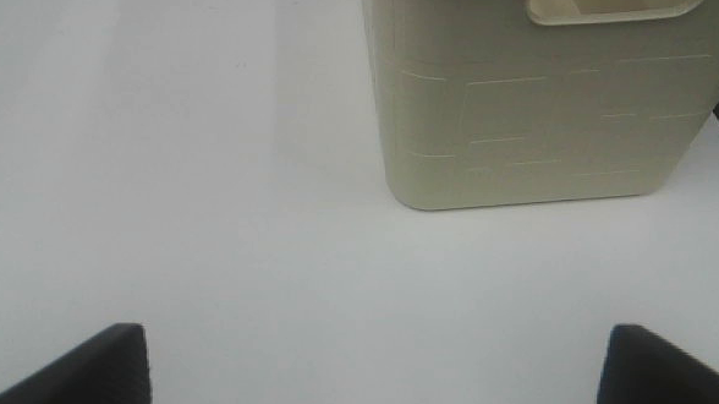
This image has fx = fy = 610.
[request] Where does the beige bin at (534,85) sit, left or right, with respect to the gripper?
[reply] right
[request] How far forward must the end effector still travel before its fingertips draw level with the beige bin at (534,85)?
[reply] 0.251 m
